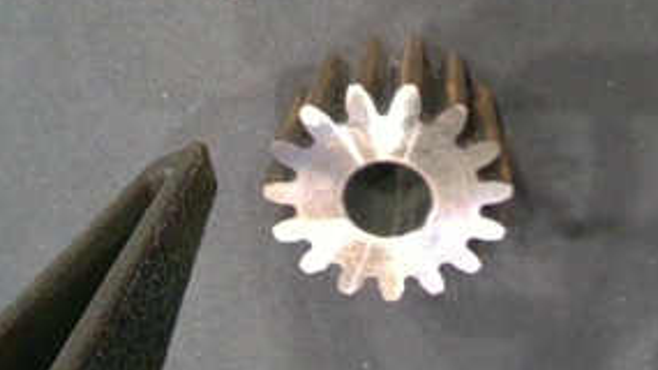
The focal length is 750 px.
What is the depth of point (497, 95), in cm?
14.5
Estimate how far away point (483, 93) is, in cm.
14.1
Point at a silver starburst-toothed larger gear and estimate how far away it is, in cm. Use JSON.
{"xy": [386, 179], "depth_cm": 13.6}
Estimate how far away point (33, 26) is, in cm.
13.8
